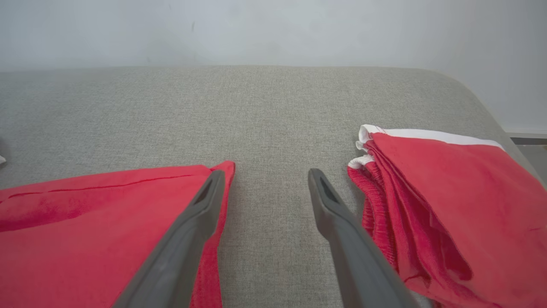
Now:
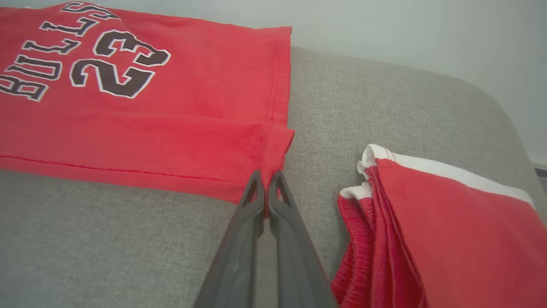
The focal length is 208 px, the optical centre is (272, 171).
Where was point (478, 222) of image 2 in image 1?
[462, 165]
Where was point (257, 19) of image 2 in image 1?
[241, 50]
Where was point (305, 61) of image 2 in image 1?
[293, 75]
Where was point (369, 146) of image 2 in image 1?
[362, 126]
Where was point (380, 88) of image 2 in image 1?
[359, 86]
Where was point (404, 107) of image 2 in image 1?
[382, 97]
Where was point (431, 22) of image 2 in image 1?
[389, 28]
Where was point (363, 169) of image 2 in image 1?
[362, 145]
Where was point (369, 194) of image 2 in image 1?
[371, 159]
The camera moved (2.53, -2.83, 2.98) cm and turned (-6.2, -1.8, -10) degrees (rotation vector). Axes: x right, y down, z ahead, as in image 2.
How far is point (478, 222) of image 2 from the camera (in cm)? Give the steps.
In image 1: (462, 165)
Lens distortion: too large to triangulate
Depth ≈ 13.1 cm
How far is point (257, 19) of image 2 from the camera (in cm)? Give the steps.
In image 1: (241, 50)
Lens distortion: small
Corrected for the turn = (241, 50) rotated by (6.2, 1.8, 10) degrees = (271, 15)
Parallax in x = 271 - 257 = 14 px
Pixels from centre = 271 - 272 = -1 px
Depth = (focal length · move right - pixels from centre · move ahead) / parallax = (208 · 2.53 - (-1) · 2.98) / 14 = (526.24 - (-2.98)) / 14 = 529.22 / 14 = 37.8 cm
